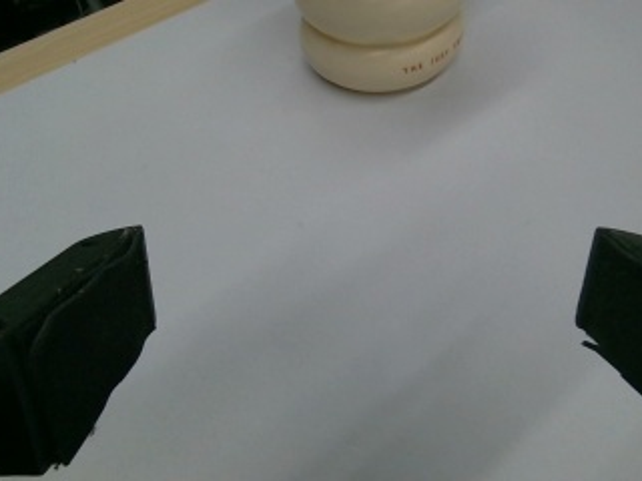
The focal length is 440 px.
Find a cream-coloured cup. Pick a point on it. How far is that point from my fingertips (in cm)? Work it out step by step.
Where the fingertips would meet: pixel (374, 248), depth ≈ 11.2 cm
Cream-coloured cup: pixel (368, 23), depth ≈ 22.5 cm
Ahead = object depth − fingertip depth = 22.5 − 11.2 = 11.3 cm
Right of the fingertips ≈ 0.7 cm
Down from the fingertips ≈ -11.5 cm
Total distance = √(ahead² + right² + down²) = √(11.3² + 0.7² + (-11.5)²) = 16.1 cm
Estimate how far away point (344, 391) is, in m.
0.17
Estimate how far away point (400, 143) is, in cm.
24.5
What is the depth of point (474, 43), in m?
0.29
